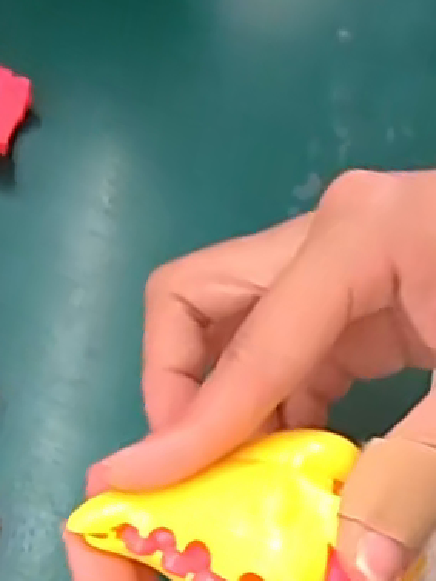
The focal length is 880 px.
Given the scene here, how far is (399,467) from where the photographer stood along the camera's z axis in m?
0.169

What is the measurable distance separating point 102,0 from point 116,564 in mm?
230

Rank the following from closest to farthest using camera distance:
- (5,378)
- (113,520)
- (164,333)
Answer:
(113,520)
(164,333)
(5,378)

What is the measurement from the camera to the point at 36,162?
31.7 cm

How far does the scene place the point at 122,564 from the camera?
7.29 inches

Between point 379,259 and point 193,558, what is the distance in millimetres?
72

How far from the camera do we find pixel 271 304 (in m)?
0.186

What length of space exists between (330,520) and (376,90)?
0.615 feet

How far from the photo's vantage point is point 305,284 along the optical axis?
0.185 metres

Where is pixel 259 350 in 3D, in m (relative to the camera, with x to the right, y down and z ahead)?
(0.008, 0.013, 0.183)

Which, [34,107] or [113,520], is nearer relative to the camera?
[113,520]

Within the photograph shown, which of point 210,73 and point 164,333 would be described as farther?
point 210,73

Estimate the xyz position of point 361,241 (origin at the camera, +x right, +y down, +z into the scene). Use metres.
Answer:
(0.029, -0.009, 0.183)

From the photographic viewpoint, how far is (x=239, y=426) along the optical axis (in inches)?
7.15

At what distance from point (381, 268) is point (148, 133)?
0.515ft

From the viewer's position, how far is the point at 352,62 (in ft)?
1.049

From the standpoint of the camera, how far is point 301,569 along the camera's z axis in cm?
16.4

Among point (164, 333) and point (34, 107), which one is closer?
point (164, 333)

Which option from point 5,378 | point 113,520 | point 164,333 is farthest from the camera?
point 5,378

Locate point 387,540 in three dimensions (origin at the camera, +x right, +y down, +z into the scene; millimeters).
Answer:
(32, 47, 163)

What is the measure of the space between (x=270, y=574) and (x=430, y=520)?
3.2 centimetres

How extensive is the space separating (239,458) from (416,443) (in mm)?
38

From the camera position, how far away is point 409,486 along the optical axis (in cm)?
16.8
